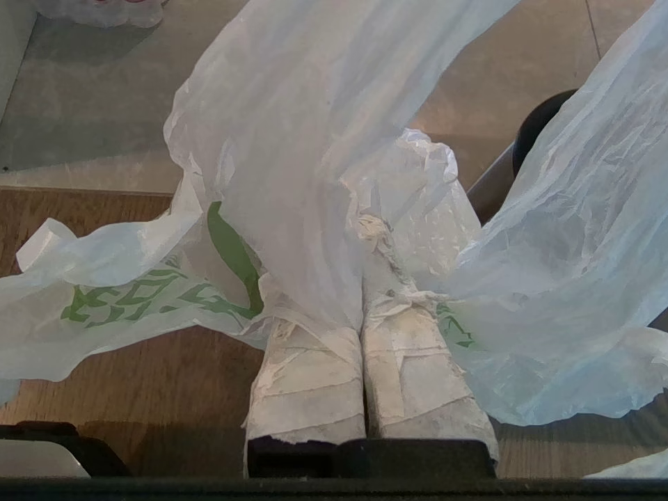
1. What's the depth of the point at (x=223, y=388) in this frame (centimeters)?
64.1 cm
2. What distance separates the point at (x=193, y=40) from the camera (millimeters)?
868 mm
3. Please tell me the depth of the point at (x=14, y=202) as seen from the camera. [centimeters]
71.8 cm
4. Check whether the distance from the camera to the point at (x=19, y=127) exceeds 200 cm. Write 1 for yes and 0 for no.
0
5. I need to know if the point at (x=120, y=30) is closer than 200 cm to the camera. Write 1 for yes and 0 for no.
1
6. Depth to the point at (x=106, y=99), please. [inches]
31.7 in
